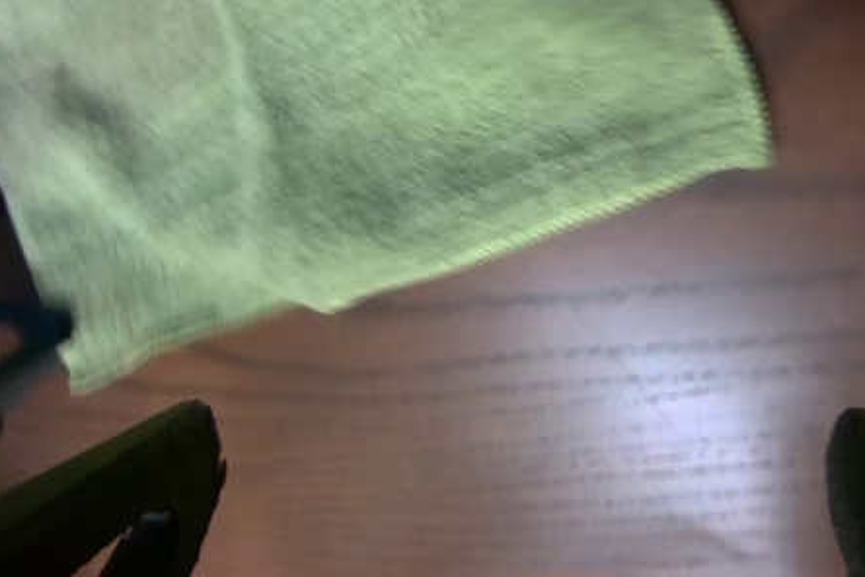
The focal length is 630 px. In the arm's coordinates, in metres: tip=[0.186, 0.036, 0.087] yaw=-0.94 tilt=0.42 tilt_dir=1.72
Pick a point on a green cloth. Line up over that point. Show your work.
Green cloth: pixel (324, 80)
Going straight down, the gripper lands at: (647, 264)
Error right in the picture: about -0.114 m
Error up in the picture: about 0.052 m
Picture right, in the arm's axes = (cos(yaw), sin(yaw)) = (cos(-0.94), sin(-0.94)) = (0.590, -0.808)
Picture up, in the arm's axes = (-sin(yaw), cos(yaw)) = (0.808, 0.590)
Move = error right * picture right + error up * picture up = -0.114 * (0.590, -0.808) + 0.052 * (0.808, 0.590) = (-0.025, 0.123) m
Goal = tip + move = (0.186, 0.036) + (-0.025, 0.123) = (0.161, 0.159) m
Distance to move = sqrt((-0.025)^2 + 0.123^2) = 0.126 m
Lined up already (within 0.02 m)? 0.126 >= 0.02, so no
